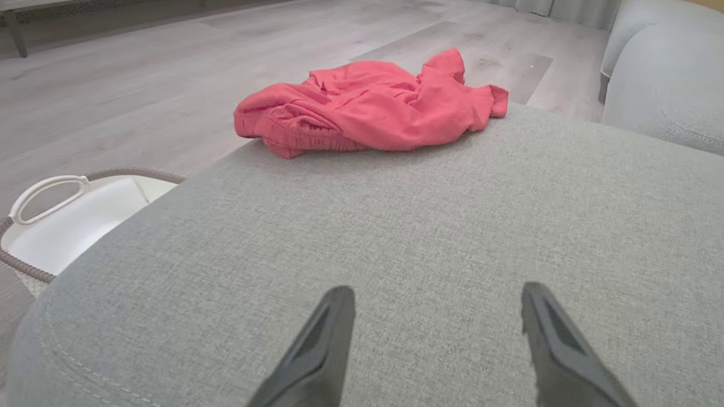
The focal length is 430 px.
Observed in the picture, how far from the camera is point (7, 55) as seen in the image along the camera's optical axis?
1657 millimetres

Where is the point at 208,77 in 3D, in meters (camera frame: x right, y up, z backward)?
(-0.503, 0.414, -1.604)

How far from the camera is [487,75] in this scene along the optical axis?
191.6cm

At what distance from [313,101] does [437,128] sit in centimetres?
9.8

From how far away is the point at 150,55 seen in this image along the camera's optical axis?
5.720ft

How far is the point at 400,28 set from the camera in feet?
8.089

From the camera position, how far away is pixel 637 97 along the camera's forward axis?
0.822 metres

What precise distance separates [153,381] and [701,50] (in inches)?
51.23

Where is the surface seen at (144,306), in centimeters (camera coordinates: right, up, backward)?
(-11.2, -5.4, -23.7)

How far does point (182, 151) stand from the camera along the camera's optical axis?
1.176 meters

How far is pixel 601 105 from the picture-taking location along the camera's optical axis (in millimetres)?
1742

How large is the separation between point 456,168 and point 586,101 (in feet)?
5.624

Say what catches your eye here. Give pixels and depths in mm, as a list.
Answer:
- garment (370, 105): 356 mm

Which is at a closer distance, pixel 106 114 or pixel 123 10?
pixel 106 114

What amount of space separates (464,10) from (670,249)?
10.778ft

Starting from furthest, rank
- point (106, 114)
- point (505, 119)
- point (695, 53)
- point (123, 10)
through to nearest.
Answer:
point (123, 10) → point (106, 114) → point (695, 53) → point (505, 119)

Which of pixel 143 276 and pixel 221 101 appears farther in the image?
pixel 221 101

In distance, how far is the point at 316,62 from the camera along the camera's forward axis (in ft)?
6.030
